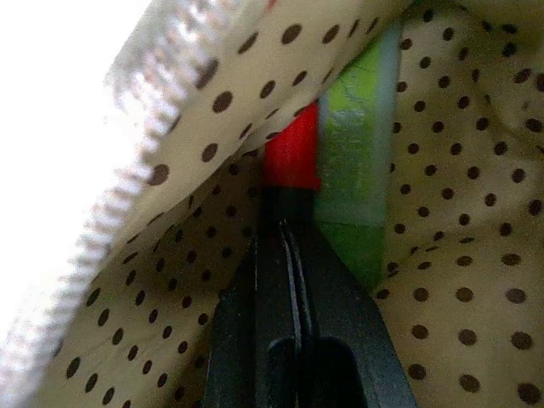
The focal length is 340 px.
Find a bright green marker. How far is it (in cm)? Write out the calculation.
Position in the image: (355, 136)
Opposite edges: (319, 150), (389, 156)
Size in the image = √((389 − 319)² + (156 − 150)²) = 70 px
Physical size ≈ 2.0 cm
Depth = focal length × physical size / size in the image = 340 × 2.0 / 70 = 9.7 cm
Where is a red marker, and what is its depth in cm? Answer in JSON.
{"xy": [292, 157], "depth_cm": 8.7}
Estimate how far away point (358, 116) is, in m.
0.093
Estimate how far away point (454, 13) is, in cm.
8.9
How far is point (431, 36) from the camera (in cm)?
9.2
